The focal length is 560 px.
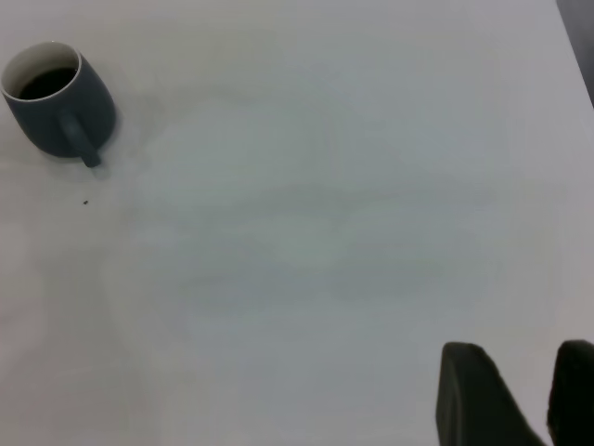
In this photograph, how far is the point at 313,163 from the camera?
58.1 centimetres

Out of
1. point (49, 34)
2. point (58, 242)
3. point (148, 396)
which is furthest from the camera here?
point (49, 34)

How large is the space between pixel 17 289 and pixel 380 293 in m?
0.332

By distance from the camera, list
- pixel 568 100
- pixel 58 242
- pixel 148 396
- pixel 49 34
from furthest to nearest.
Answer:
pixel 49 34
pixel 568 100
pixel 58 242
pixel 148 396

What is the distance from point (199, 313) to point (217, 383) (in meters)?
0.065

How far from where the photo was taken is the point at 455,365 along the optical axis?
0.110 metres

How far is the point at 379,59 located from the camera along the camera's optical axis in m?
0.651

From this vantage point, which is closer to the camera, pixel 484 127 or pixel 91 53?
pixel 484 127

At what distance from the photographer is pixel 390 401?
0.460m

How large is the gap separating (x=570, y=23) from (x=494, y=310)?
53.4 centimetres

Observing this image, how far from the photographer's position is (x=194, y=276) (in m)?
0.523

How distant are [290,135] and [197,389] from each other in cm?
27.8

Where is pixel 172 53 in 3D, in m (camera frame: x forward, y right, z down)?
(0.668, -0.141, -0.205)

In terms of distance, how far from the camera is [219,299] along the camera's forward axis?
1.675ft

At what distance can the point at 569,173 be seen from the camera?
56.4 cm

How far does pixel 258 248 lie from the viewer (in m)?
0.535

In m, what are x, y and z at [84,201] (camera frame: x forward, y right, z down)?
(0.569, -0.207, -0.027)

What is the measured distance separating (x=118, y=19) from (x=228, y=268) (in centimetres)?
37.6

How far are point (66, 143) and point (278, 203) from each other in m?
0.222

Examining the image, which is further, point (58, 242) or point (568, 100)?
point (568, 100)

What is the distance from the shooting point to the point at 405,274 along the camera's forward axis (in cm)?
51.6

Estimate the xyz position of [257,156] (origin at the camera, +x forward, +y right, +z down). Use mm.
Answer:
(589, -36, -74)

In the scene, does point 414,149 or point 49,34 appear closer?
point 414,149
